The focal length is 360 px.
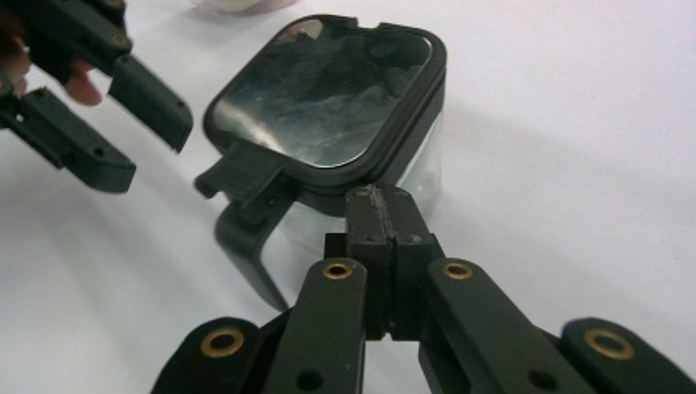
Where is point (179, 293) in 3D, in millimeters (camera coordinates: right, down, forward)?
(-90, 52, 191)

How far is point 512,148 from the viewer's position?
196 mm

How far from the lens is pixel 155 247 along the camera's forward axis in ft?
0.694

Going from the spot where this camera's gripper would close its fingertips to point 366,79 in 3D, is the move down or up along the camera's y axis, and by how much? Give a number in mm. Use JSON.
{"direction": "up", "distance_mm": 48}

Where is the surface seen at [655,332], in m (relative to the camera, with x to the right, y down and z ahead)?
(0.120, 0.053, 0.137)

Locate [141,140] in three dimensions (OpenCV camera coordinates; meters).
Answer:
(-0.155, -0.042, 0.267)

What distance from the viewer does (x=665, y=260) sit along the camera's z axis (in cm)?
15.0

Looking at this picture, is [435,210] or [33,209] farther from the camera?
[33,209]

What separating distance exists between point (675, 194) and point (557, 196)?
0.162 ft

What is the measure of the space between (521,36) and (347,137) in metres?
0.197

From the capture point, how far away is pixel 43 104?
12.0 centimetres

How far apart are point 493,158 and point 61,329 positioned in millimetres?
255

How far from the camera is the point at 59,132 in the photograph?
0.391ft

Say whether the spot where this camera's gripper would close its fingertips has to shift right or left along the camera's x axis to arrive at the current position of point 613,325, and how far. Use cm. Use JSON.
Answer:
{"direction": "right", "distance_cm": 3.4}

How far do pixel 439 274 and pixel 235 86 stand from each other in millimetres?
103

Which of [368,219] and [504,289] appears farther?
[504,289]

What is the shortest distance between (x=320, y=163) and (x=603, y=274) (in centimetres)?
13.3

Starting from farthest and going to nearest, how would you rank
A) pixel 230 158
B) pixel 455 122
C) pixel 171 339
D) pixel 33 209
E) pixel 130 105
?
pixel 33 209
pixel 455 122
pixel 171 339
pixel 130 105
pixel 230 158

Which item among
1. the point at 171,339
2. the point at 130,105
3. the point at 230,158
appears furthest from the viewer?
the point at 171,339

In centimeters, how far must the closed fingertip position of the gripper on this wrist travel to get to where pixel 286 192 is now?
3.0

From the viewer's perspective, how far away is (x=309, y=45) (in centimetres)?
13.9

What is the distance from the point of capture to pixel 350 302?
6.1 centimetres

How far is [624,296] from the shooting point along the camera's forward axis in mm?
146

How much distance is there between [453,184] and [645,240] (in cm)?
8.7

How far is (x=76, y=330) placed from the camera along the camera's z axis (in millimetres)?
193

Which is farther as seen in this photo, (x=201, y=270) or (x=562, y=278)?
(x=201, y=270)

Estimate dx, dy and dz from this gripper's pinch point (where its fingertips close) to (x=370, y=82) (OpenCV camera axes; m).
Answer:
(-0.001, -0.047, 0.013)
